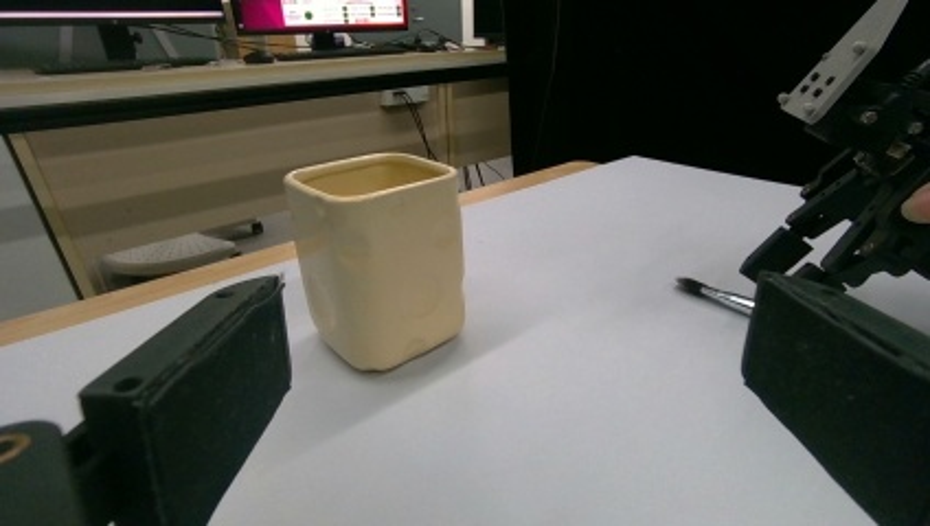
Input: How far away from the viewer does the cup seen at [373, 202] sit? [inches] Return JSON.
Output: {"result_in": 9.1}
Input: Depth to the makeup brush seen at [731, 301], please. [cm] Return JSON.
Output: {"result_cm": 32.6}
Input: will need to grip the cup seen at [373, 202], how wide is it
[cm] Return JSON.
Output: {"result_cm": 9.4}
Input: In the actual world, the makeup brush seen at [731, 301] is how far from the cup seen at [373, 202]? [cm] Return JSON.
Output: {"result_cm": 25.3}
